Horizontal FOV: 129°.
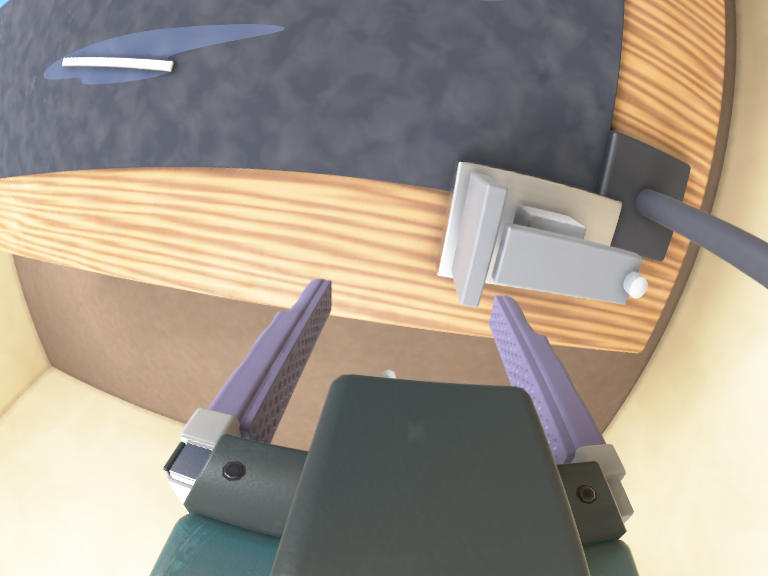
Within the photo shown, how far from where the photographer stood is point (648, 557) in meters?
0.860

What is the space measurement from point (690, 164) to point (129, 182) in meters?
0.835

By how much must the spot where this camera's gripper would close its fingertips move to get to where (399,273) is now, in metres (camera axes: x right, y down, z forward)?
(0.006, -0.026, 0.272)

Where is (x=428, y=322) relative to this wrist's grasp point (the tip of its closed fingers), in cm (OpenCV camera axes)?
(4.8, 4.1, 30.1)

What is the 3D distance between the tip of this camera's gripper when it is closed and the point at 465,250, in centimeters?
18.1

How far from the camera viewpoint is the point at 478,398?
4.6cm

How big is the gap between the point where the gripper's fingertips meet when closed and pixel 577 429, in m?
0.103

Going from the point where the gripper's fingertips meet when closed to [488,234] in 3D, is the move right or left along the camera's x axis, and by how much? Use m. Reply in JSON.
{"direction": "right", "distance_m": 0.079}

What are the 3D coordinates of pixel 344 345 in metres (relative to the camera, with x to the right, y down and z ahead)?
(-0.163, 0.237, 1.386)

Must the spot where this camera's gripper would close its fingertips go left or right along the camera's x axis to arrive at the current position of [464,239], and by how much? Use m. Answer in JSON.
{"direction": "right", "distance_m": 0.069}

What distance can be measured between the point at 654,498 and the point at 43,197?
7.608 feet

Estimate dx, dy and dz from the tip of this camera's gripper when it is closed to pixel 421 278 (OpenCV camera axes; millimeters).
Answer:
(35, -20, 272)

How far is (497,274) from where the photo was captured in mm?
299

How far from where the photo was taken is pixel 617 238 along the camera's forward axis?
1.202ft

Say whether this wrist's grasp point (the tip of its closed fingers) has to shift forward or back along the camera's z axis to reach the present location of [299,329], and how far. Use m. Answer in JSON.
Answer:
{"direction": "back", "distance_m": 0.047}

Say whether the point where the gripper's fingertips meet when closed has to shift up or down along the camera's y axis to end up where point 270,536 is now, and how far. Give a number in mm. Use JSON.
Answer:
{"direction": "down", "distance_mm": 32}

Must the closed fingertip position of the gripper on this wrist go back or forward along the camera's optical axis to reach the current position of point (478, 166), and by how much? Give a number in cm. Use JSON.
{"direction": "forward", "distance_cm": 17.6}

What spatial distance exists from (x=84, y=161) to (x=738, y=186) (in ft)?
6.554

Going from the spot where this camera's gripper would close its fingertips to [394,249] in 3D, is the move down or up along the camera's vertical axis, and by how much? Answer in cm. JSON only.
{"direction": "up", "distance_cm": 5.6}

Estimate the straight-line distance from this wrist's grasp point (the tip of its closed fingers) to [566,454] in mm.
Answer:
108
